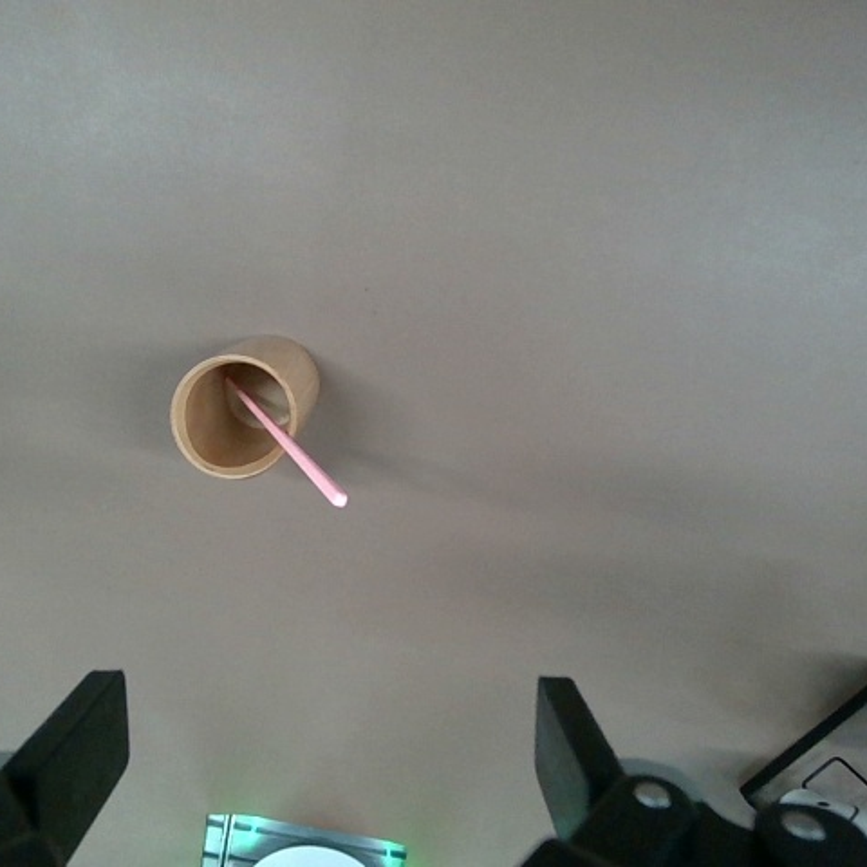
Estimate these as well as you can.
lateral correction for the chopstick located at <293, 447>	left
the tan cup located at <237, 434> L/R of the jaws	left
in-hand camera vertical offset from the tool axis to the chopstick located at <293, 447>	2.3 centimetres up
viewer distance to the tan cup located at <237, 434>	53.1 centimetres
